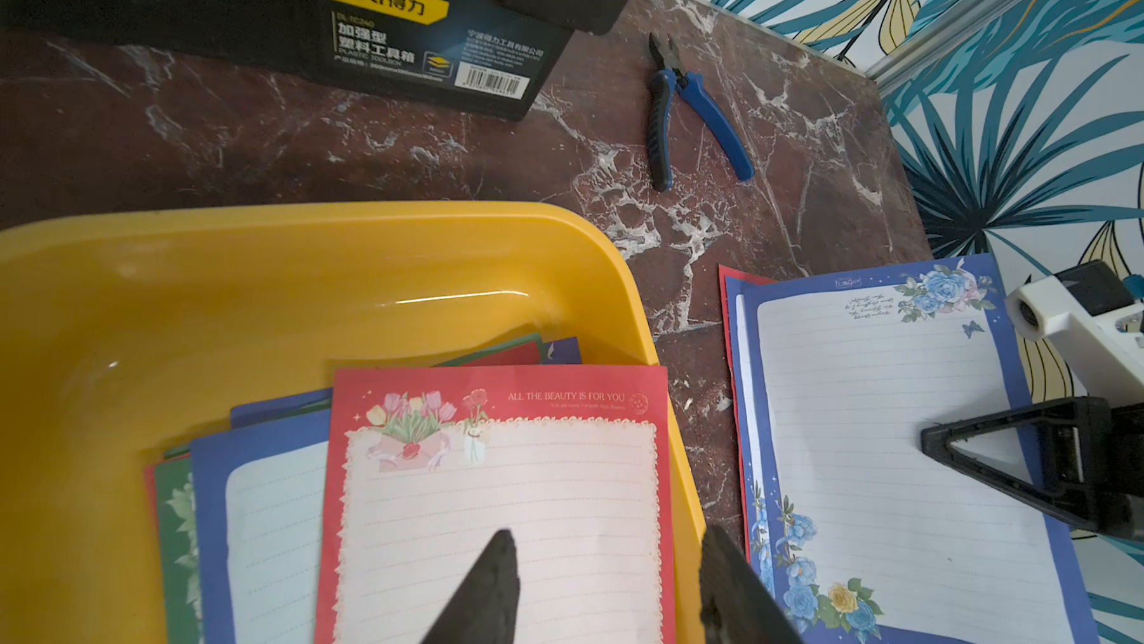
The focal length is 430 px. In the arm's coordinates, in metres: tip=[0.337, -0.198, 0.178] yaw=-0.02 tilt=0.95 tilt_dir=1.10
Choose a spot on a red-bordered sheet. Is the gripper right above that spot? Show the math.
Red-bordered sheet: at (560, 483)
Going straight down, the gripper lands at: (452, 503)
Offset right in the image ~ 0.054 m
Offset up in the image ~ 0.008 m
Image right, in the arm's axes = (cos(yaw), sin(yaw)) = (cos(-0.02), sin(-0.02)) = (1.000, -0.020)
Image up, in the arm's axes = (-sin(yaw), cos(yaw)) = (0.020, 1.000)
Move = offset right * image right + offset up * image up = 0.054 * (1.000, -0.020) + 0.008 * (0.020, 1.000) = (0.054, 0.007) m
Goal = tip + move = (0.337, -0.198) + (0.054, 0.007) = (0.391, -0.191) m
Length of the move = sqrt(0.054**2 + 0.007**2) = 0.054 m
Lined up (within 0.02 m)? 0.054 >= 0.02, so no
